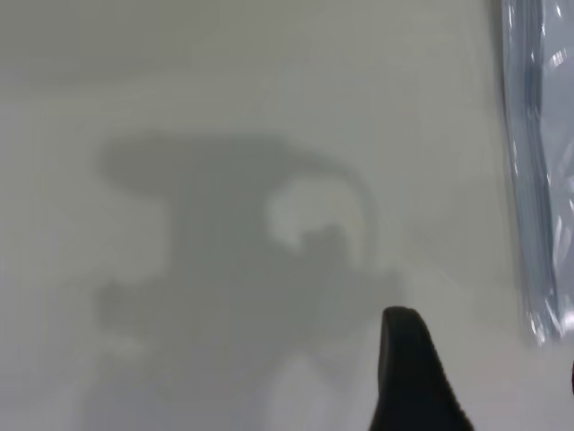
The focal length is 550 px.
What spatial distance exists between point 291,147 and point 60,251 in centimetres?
12.8

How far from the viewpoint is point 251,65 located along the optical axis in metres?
0.288

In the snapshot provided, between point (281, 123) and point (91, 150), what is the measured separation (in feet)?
0.320

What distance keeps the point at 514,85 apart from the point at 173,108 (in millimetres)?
180

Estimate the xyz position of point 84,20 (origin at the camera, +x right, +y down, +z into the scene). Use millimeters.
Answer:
(-104, -101, 276)

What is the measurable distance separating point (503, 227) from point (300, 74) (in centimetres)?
14.0

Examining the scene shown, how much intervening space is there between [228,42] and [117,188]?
0.308 feet

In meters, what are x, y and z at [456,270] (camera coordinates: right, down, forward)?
(0.091, 0.027, 0.306)

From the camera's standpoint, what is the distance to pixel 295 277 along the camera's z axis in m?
0.295

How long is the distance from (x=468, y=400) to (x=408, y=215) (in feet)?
0.359

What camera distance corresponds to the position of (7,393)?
0.907ft

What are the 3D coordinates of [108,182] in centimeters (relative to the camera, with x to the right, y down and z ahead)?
(-9.4, -2.0, 28.0)

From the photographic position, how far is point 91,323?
0.281m

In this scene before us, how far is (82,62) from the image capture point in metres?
0.277

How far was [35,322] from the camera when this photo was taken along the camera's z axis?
27.7 cm

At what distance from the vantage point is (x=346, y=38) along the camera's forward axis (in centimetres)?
29.4

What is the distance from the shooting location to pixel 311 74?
0.292 meters

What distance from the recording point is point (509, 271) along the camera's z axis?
31.0 centimetres
